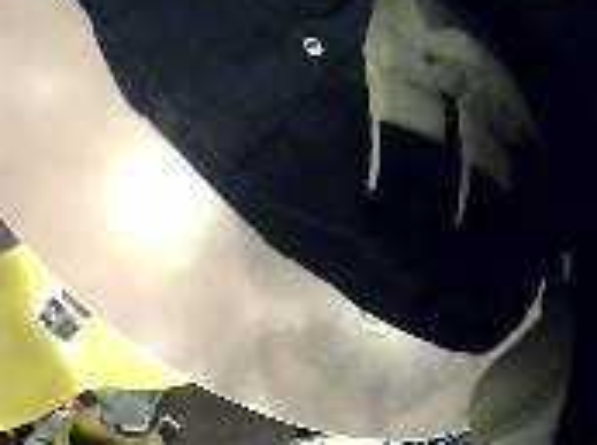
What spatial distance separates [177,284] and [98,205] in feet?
0.28

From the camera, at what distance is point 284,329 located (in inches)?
7.12

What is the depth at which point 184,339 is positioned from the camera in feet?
0.57

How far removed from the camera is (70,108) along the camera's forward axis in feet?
0.47

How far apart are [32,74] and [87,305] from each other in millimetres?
215

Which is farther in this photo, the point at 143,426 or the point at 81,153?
the point at 143,426

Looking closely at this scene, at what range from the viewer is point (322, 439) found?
259 mm

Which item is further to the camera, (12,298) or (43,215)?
(12,298)

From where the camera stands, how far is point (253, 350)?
0.592 ft

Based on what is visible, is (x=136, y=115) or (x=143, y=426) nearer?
(x=136, y=115)

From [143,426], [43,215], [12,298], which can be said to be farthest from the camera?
[143,426]

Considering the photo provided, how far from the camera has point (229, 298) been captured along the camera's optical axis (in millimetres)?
174

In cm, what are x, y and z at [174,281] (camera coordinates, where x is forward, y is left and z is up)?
(16.8, 8.3, -3.9)

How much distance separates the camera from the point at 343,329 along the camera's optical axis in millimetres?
185

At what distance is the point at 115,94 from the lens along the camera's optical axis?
14.9 cm

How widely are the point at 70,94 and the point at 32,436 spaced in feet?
5.15

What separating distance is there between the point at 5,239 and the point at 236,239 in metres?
1.62

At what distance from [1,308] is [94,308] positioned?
1.895 ft

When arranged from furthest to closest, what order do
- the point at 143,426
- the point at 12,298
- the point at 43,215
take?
1. the point at 143,426
2. the point at 12,298
3. the point at 43,215

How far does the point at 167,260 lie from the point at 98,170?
0.278ft

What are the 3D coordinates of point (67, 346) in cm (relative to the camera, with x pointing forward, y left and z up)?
(45.6, 59.7, -33.4)

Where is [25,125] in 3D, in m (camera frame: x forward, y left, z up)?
(0.137, 0.196, 0.105)

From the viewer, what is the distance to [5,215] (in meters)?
0.14
